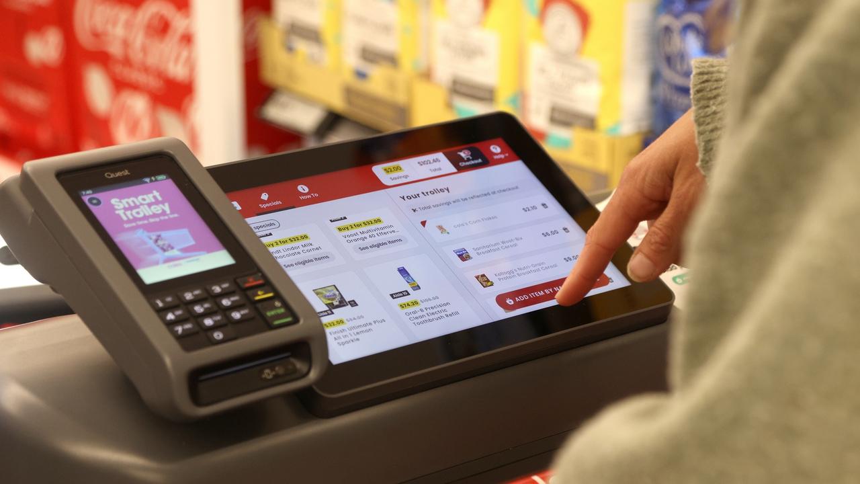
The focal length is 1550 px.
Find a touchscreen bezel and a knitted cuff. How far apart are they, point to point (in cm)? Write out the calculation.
Touchscreen bezel: pixel (466, 337), depth ~ 94.9 cm
Knitted cuff: pixel (708, 106), depth ~ 87.4 cm
Difference in the image plane ~ 19.0 cm
Depth difference = 94.9 - 87.4 = 7.5 cm
Distance = sqrt(difference in the image plane**2 + depth difference**2) = sqrt(19.0**2 + 7.5**2) = 20.4 cm
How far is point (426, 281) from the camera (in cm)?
97.1
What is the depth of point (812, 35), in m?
0.607
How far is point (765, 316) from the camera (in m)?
0.612
